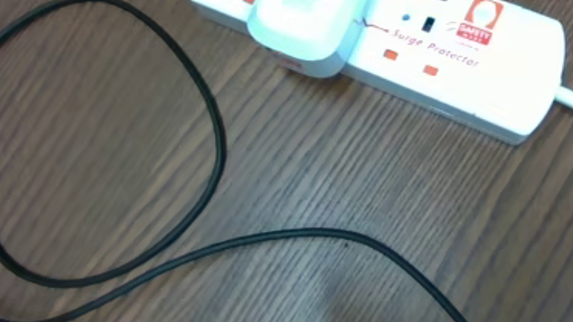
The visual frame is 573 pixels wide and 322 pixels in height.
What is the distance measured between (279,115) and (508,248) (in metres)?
0.145

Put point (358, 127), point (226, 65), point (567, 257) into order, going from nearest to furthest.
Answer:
point (567, 257) < point (358, 127) < point (226, 65)

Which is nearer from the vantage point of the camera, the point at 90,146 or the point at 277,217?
the point at 277,217

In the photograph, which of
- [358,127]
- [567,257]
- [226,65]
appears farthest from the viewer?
[226,65]

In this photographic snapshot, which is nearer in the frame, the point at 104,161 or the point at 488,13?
the point at 488,13

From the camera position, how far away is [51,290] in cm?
30.4

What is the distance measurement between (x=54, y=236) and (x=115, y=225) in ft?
0.130

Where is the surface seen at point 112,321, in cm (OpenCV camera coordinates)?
(-9.9, 9.2, 29.1)

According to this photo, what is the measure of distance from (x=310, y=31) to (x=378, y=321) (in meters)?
0.151

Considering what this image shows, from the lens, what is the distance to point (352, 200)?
274 mm

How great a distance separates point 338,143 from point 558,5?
0.144 meters

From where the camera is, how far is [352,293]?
0.264 m

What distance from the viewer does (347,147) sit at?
28.1 cm

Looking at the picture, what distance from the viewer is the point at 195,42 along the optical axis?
1.039 ft

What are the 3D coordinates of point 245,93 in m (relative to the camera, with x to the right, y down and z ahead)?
(-0.023, -0.040, 0.302)

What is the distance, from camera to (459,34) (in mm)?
253

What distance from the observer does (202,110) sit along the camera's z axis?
0.306 metres

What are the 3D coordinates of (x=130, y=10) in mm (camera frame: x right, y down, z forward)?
(-98, -96, 330)

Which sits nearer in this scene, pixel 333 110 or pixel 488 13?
pixel 488 13

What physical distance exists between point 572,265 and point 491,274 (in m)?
0.040

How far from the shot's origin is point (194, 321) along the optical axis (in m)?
0.280

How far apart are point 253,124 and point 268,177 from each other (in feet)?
0.108

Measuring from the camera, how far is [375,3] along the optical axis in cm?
26.6
